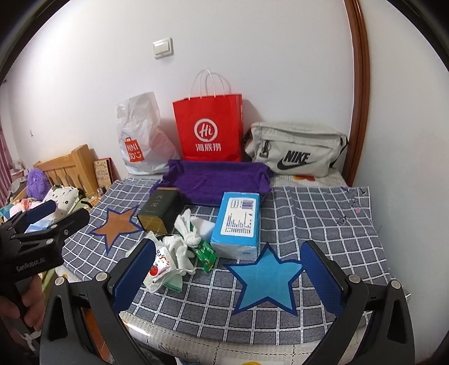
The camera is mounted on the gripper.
Is the statement that the blue tissue pack outsizes the grey Nike pouch in real life untrue?
Options: no | yes
yes
If a label said the blue tissue pack is longer than the grey Nike pouch, would the label be inaccurate?
Options: no | yes
yes
If the blue tissue pack and the grey Nike pouch were towed in a line straight toward the camera, would the blue tissue pack be in front?
Options: yes | no
yes
Leaving out the nearer of the grey Nike pouch and the blue tissue pack to the camera, is the blue tissue pack the one left?
Options: no | yes
no
